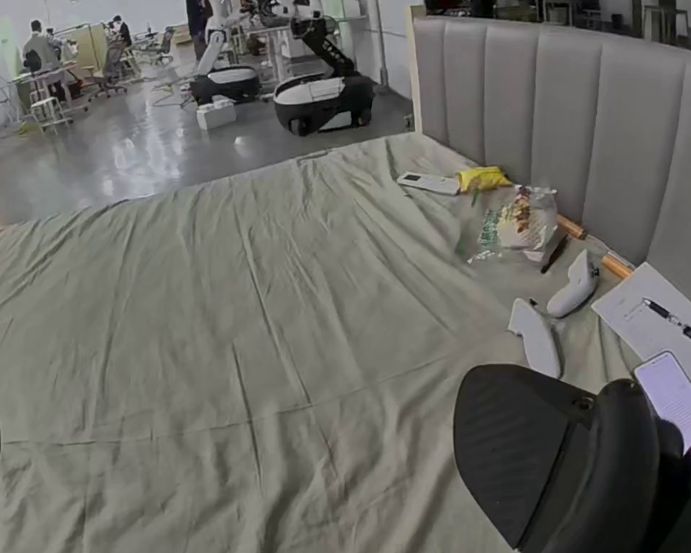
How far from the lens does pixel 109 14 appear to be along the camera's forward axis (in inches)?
197.39

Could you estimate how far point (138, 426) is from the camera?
0.459 metres

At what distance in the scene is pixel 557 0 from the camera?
21.182 ft

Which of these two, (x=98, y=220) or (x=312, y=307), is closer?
(x=312, y=307)

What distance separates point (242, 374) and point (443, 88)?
870 millimetres

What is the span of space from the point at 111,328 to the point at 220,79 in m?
3.600

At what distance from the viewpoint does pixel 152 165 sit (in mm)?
2628

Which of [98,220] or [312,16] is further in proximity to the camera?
[312,16]

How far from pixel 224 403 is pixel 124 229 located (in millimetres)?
590

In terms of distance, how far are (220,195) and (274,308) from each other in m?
0.472

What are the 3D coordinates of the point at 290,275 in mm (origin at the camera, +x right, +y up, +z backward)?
(-94, 2, -709)

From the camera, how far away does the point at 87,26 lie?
184.75 inches

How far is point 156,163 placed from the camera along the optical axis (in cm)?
268.0

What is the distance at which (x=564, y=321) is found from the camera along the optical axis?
57.1cm

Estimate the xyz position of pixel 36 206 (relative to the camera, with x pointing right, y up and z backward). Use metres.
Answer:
(-2.121, 0.400, -2.226)

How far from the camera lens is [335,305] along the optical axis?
0.644 m

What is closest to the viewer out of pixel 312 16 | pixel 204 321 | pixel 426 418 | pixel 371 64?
pixel 426 418

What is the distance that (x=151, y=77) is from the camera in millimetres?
5444

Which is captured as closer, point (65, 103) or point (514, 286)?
point (514, 286)

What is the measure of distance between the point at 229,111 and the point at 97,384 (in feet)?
10.487

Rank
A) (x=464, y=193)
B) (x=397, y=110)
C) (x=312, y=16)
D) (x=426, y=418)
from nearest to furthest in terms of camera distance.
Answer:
(x=426, y=418) < (x=464, y=193) < (x=312, y=16) < (x=397, y=110)

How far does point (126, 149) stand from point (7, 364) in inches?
122.95

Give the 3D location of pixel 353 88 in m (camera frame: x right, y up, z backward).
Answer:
(0.095, 1.247, -2.578)
